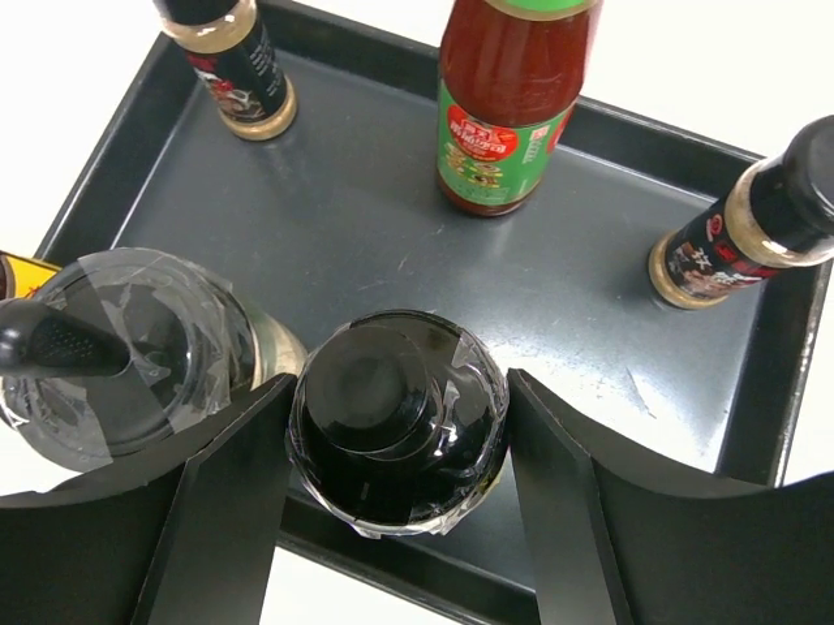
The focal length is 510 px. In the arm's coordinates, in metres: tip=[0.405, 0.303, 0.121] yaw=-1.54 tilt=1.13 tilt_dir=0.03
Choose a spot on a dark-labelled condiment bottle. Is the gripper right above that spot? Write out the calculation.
Dark-labelled condiment bottle: pixel (398, 442)
Going straight down, the gripper lands at: (402, 383)
Gap right in the picture: about 0.000 m
Gap up in the picture: about -0.018 m
Picture right, in the arm's axes = (cos(yaw), sin(yaw)) = (cos(-1.54), sin(-1.54)) = (0.031, -1.000)
Picture up, in the arm's axes = (-sin(yaw), cos(yaw)) = (1.000, 0.031)
Move = gap right * picture right + gap up * picture up = 0.000 * (0.031, -1.000) + (-0.018) * (1.000, 0.031) = (-0.018, -0.001) m
New position = tip + move = (0.405, 0.303) + (-0.018, -0.001) = (0.387, 0.302) m
Distance to move = sqrt((-0.018)^2 + (-0.001)^2) = 0.018 m
Lined up (within 0.02 m)? 0.018 < 0.02, so yes
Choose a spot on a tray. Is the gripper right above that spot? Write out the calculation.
Tray: pixel (329, 222)
Going straight down, the gripper lands at: (402, 383)
Gap right in the picture: about -0.041 m
Gap up in the picture: about 0.094 m
Picture right, in the arm's axes = (cos(yaw), sin(yaw)) = (cos(-1.54), sin(-1.54)) = (0.031, -1.000)
Picture up, in the arm's axes = (-sin(yaw), cos(yaw)) = (1.000, 0.031)
Move = gap right * picture right + gap up * picture up = -0.041 * (0.031, -1.000) + 0.094 * (1.000, 0.031) = (0.093, 0.044) m
New position = tip + move = (0.405, 0.303) + (0.093, 0.044) = (0.498, 0.347) m
Distance to move = sqrt(0.093^2 + 0.044^2) = 0.103 m
Lined up (within 0.02 m)? 0.103 >= 0.02, so no
